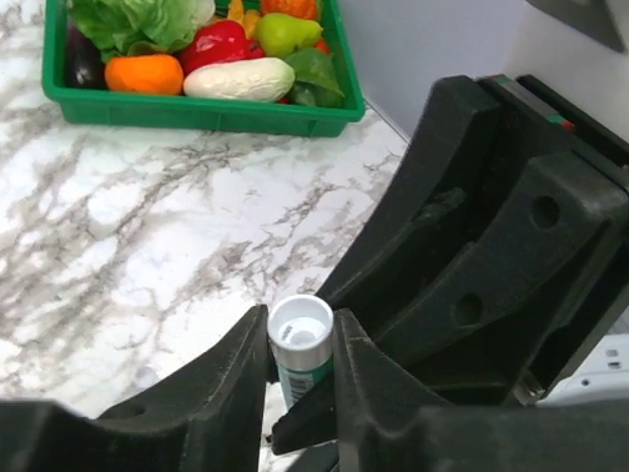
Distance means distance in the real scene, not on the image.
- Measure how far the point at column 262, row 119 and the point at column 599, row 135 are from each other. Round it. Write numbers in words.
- Fifty-three centimetres
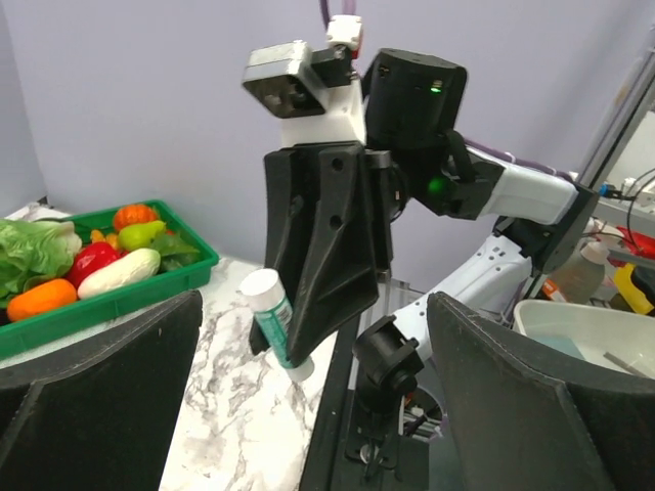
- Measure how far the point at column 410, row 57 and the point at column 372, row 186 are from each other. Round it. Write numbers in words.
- Eleven centimetres
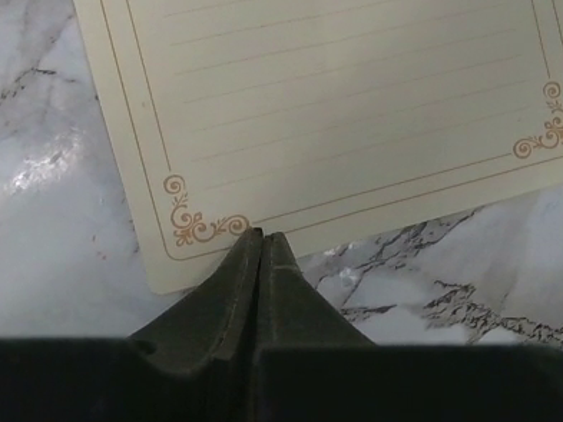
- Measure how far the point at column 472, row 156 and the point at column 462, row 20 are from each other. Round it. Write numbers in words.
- Four centimetres
